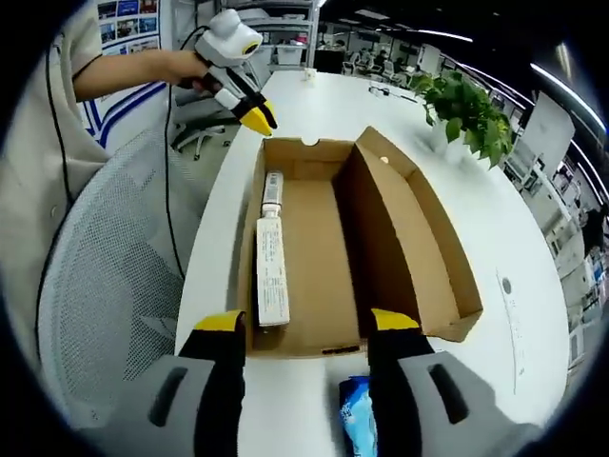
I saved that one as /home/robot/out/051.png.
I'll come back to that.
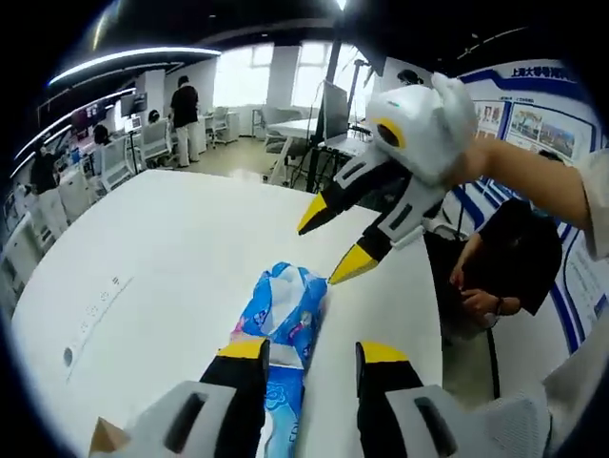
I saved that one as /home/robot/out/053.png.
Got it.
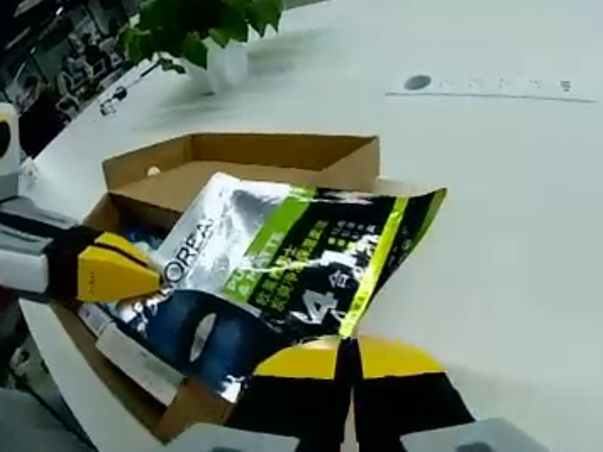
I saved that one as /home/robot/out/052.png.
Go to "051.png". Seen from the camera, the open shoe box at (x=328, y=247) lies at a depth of 27.8 centimetres.
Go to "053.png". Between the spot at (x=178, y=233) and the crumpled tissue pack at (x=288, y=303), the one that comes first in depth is the crumpled tissue pack at (x=288, y=303).
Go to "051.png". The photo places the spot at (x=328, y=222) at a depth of 30.6 centimetres.
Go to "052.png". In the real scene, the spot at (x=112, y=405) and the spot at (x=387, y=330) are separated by 29.2 centimetres, point to point.
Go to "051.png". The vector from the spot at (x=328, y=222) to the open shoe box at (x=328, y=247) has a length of 4.6 centimetres.
